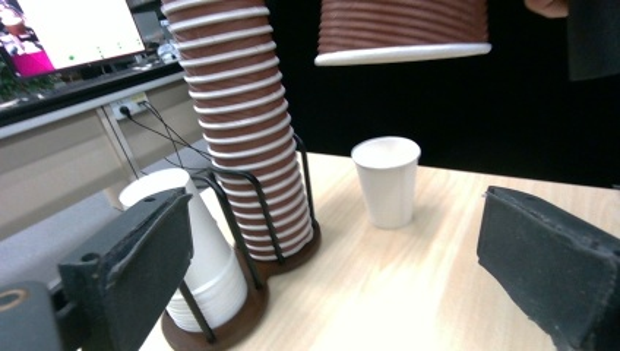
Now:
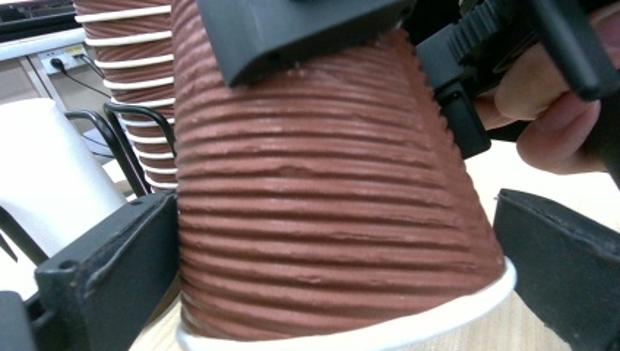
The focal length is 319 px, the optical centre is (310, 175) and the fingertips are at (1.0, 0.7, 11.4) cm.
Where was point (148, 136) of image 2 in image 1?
[240, 190]
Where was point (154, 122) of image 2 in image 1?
[247, 180]
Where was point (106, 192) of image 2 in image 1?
[212, 246]
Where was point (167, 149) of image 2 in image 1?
[254, 200]
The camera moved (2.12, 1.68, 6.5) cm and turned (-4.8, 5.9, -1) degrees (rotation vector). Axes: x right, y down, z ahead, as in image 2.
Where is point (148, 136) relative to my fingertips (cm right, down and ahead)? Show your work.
Same point in image 1: (240, 190)
Lens distortion: small
Corrected for the turn = (240, 190) rotated by (4.8, -5.9, 1) degrees = (205, 162)
Parallax in x = 205 - 148 = 57 px
Pixels from centre = 205 - 310 = -105 px
Depth = (focal length * move right - pixels from centre * move ahead) / parallax = (319 * 2.12 - (-105) * 6.5) / 57 = (676.28 - (-682.5)) / 57 = 1358.78 / 57 = 23.8 cm
Right of the camera = (x - centre x) * depth / focal length = (148 - 310) * 23.8 / 319 = -12.1 cm
Down from the camera = (y - centre y) * depth / focal length = (136 - 175) * 23.8 / 319 = -2.9 cm
Offset = (right, down, depth) - fingertips = (-12.1, -2.9, 23.8) - (1.0, 0.7, 11.4) = (-13.1, -3.6, 12.4) cm
Between the fingers? no
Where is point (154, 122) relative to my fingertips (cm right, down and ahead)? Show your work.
Same point in image 1: (247, 180)
Lens distortion: small
Corrected for the turn = (247, 180) rotated by (4.8, -5.9, 1) degrees = (212, 152)
Parallax in x = 212 - 154 = 58 px
Pixels from centre = 212 - 310 = -98 px
Depth = (focal length * move right - pixels from centre * move ahead) / parallax = (319 * 2.12 - (-98) * 6.5) / 58 = (676.28 - (-637)) / 58 = 1313.28 / 58 = 22.6 cm
Right of the camera = (x - centre x) * depth / focal length = (154 - 310) * 22.6 / 319 = -11.1 cm
Down from the camera = (y - centre y) * depth / focal length = (122 - 175) * 22.6 / 319 = -3.8 cm
Offset = (right, down, depth) - fingertips = (-11.1, -3.8, 22.6) - (1.0, 0.7, 11.4) = (-12.1, -4.5, 11.2) cm
Between the fingers? no
